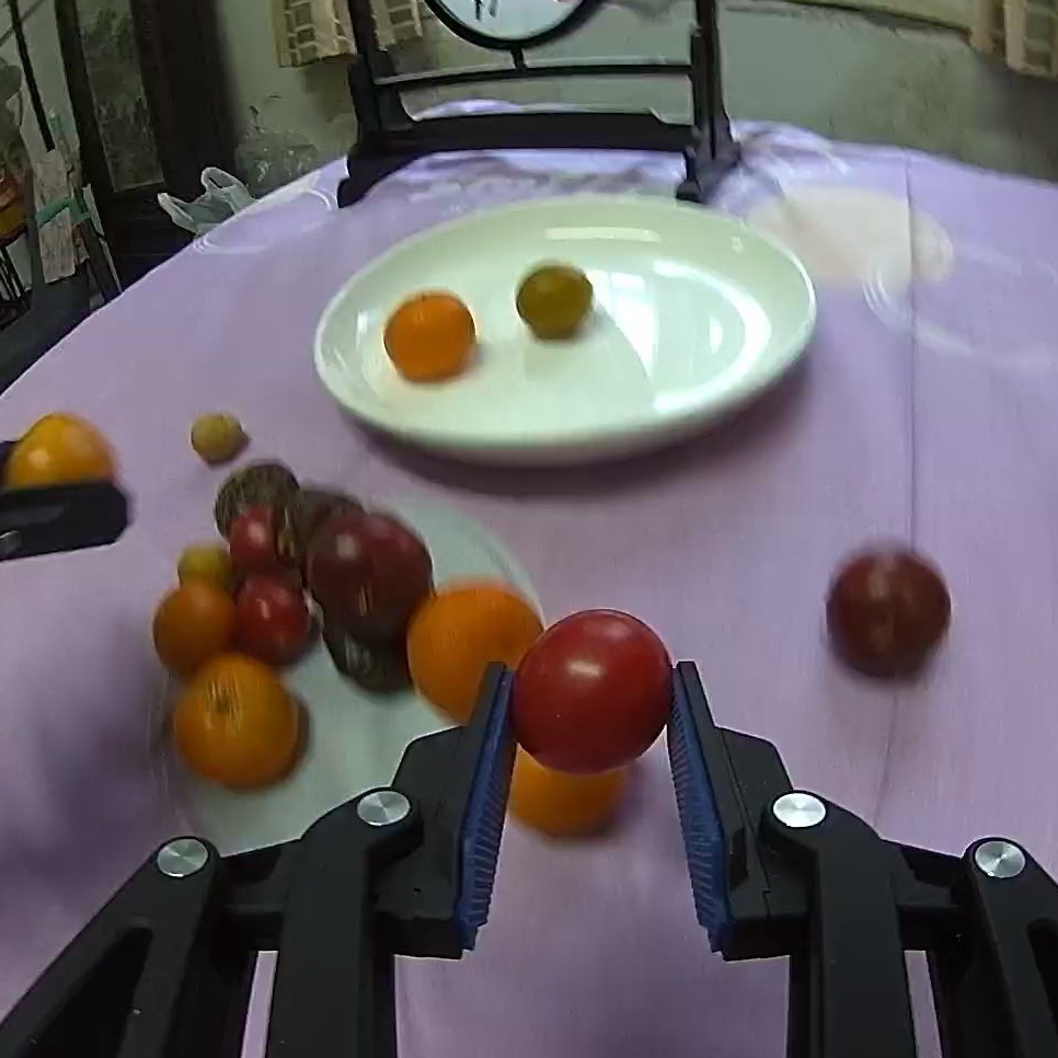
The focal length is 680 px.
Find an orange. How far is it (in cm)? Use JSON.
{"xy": [464, 628], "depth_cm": 18.6}
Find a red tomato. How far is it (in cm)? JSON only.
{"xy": [591, 687], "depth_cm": 10.5}
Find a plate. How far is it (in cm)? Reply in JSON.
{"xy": [701, 317], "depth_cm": 34.9}
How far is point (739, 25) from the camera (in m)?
0.886
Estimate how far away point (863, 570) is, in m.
0.195
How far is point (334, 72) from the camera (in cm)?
120.2
